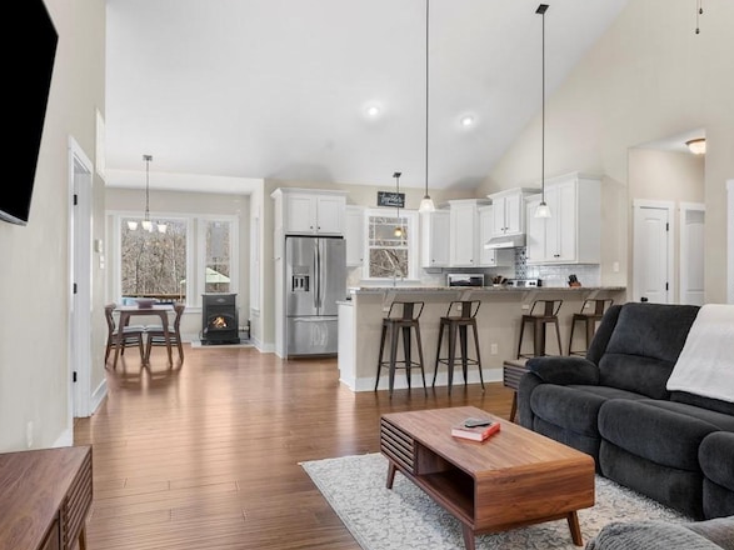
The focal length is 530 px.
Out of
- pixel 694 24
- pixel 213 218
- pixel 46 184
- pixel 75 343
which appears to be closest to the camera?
pixel 46 184

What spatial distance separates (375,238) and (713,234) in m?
4.71

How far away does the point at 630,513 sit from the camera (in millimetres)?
2603

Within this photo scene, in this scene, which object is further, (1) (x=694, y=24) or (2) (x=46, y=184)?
(1) (x=694, y=24)

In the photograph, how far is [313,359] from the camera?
7.56 m

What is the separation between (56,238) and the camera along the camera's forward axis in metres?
3.25

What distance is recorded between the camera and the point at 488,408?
15.4ft

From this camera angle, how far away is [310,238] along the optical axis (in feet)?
25.4

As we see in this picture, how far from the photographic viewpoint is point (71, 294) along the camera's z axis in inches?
145

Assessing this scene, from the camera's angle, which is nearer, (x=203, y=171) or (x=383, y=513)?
(x=383, y=513)

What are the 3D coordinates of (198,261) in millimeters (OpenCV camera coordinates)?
(-3144, -244, 9867)

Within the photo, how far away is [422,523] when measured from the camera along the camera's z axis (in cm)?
249

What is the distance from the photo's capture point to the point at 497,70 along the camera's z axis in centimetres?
682

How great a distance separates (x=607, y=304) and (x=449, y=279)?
270 centimetres

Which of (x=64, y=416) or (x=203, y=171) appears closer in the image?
(x=64, y=416)

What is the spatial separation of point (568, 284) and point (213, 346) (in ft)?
18.2

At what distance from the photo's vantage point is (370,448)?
11.8ft

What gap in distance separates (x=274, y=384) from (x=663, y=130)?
513 centimetres

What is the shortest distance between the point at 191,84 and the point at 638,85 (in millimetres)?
5195

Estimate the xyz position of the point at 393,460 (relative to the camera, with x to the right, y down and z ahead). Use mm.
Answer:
(138, 978, 2798)

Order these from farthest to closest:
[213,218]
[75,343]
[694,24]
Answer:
[213,218] > [694,24] > [75,343]

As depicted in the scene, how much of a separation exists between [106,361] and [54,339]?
13.6ft

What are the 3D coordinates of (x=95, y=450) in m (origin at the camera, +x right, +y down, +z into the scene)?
(-1.80, 1.17, 3.51)
